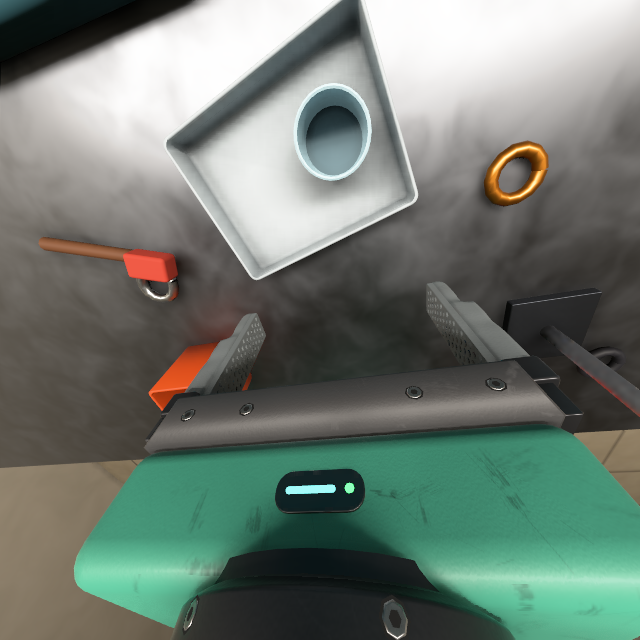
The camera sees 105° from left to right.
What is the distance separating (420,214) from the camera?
25.1 cm

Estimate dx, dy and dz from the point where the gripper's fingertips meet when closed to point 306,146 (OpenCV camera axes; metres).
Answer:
(-0.025, -0.152, 0.058)

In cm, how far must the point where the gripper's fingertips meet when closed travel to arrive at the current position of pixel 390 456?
11.6

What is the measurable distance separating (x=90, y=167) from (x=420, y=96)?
32.4cm

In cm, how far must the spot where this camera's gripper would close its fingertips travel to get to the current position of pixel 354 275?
13.8

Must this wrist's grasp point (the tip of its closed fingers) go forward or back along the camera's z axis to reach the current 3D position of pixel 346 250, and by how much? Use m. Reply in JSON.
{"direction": "forward", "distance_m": 0.112}

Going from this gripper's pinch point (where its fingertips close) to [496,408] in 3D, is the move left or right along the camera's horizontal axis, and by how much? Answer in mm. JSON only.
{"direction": "right", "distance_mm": 29}

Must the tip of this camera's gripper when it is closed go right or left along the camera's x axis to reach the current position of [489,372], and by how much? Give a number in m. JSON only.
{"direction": "right", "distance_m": 0.034}

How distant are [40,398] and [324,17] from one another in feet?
2.314

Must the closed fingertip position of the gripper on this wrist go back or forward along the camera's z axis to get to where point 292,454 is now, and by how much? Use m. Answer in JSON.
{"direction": "back", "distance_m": 0.105}

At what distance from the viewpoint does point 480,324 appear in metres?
0.105

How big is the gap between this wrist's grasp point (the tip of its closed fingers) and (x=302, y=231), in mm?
139

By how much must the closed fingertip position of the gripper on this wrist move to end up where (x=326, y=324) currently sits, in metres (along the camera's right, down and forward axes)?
(-0.004, 0.012, 0.165)

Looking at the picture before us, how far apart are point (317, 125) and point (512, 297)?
0.282 meters

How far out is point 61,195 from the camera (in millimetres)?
267

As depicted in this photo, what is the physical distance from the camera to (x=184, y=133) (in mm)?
208

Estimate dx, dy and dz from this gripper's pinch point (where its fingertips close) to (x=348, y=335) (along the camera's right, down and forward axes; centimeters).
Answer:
(2.6, 2.7, 17.2)

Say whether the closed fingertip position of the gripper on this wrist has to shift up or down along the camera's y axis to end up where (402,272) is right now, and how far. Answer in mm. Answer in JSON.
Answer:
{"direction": "up", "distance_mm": 50}

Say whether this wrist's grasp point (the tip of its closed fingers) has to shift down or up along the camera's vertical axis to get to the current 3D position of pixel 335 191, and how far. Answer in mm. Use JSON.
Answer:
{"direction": "up", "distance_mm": 122}

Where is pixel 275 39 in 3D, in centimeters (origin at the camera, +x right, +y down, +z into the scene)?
(-3.5, -22.1, 19.3)
